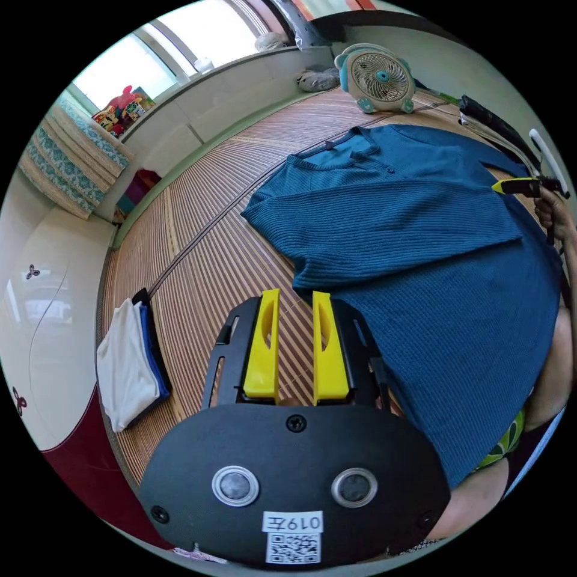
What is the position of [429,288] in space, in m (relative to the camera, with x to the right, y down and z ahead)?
(0.192, -0.008, 0.190)

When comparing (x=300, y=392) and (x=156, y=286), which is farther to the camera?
(x=156, y=286)

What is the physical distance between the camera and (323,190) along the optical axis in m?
0.284

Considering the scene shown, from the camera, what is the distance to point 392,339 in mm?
184

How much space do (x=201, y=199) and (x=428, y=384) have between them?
0.727m

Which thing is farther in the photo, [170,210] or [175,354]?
[170,210]

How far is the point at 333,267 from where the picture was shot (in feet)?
0.730

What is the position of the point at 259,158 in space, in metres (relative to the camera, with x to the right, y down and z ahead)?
(-0.104, -0.443, 0.448)

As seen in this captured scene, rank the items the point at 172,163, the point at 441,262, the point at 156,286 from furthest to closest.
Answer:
the point at 172,163
the point at 156,286
the point at 441,262

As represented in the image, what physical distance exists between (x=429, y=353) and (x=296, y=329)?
0.186 metres

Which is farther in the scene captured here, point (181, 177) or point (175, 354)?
point (181, 177)

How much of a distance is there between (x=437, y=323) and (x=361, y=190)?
25.6 centimetres

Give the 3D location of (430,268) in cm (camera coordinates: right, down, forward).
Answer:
(20.2, -3.6, 19.6)

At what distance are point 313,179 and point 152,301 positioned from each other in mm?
541

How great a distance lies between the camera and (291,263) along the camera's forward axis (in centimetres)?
27.3

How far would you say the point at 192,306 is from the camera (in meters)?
0.327

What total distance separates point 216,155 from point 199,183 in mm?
241

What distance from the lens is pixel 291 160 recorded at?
34.2 cm

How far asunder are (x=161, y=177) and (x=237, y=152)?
2.830 ft

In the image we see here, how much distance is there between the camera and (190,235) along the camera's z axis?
0.428 metres

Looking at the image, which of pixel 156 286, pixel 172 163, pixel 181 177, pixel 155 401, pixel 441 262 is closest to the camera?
pixel 441 262

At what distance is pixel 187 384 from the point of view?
0.898 feet

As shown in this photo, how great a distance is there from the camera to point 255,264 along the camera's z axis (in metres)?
0.301
